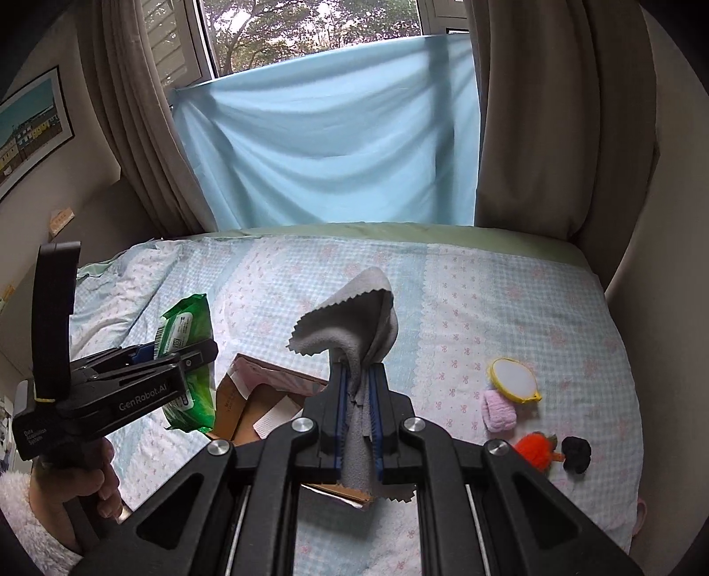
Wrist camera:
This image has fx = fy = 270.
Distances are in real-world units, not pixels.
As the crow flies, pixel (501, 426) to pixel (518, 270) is 42.5 centimetres.
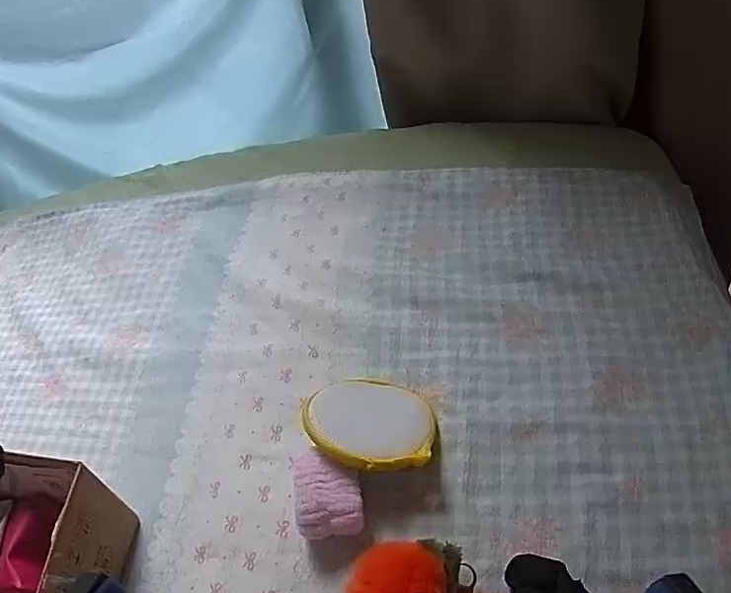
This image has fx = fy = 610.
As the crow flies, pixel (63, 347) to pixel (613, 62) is 78.7 centimetres.
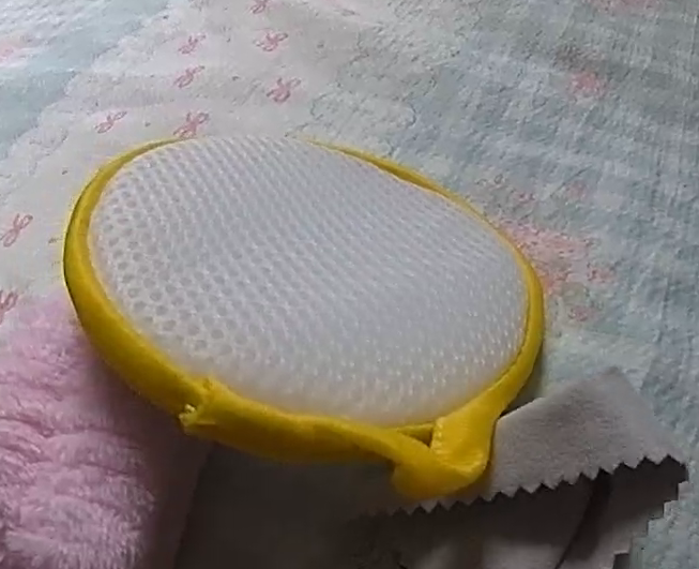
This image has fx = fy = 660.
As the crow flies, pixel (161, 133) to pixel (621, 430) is 20.7 centimetres.
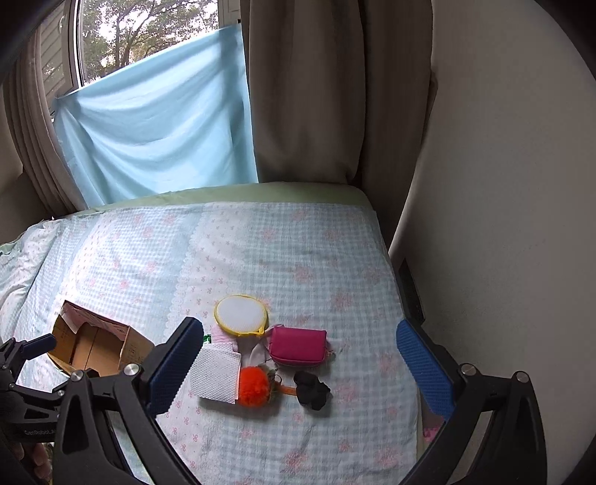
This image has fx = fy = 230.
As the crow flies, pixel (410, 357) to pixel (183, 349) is 10.6 centimetres.
